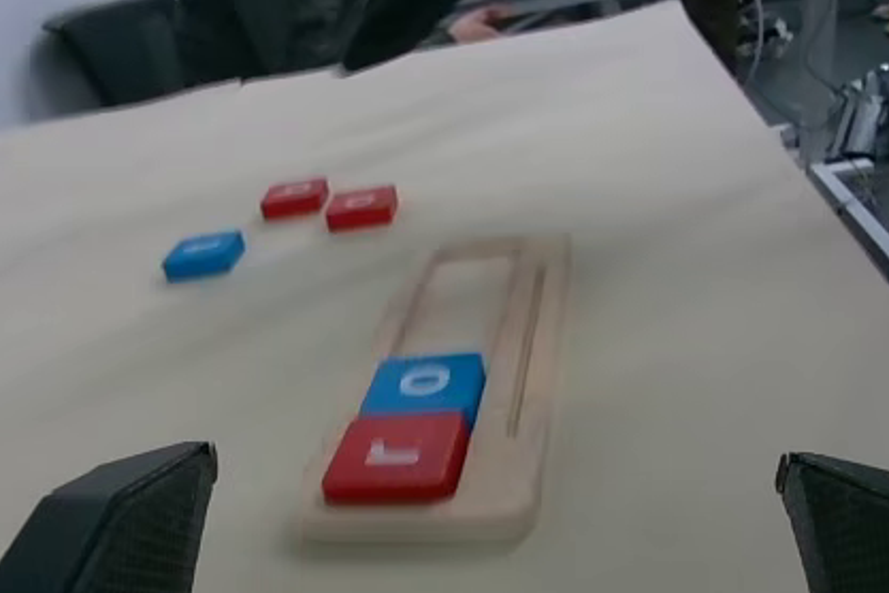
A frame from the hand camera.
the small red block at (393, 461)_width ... 3.3 cm.
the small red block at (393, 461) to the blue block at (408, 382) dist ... 3.7 cm.
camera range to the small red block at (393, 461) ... 20.6 cm.
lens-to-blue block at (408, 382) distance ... 23.6 cm.
